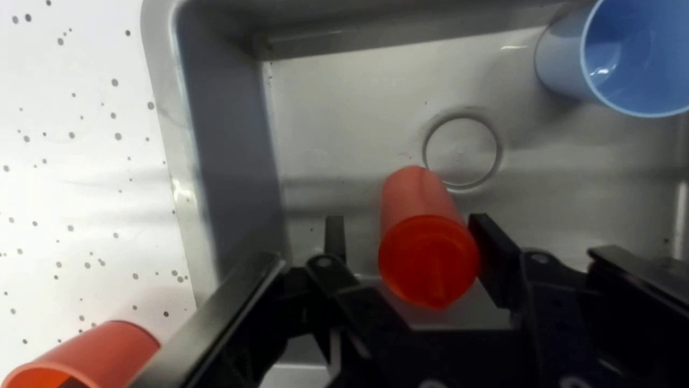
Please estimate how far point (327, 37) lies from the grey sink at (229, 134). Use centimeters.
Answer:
Around 7.5 centimeters, point to point.
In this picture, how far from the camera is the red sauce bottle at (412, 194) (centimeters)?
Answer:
Roughly 16.0 centimeters.
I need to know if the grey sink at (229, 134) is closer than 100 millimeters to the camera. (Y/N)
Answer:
N
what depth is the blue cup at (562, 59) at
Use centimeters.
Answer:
Depth: 15.3 centimeters.
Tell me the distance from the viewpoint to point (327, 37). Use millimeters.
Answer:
Depth: 211 millimeters.
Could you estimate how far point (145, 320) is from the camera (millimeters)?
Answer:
It's roughly 194 millimeters from the lens.
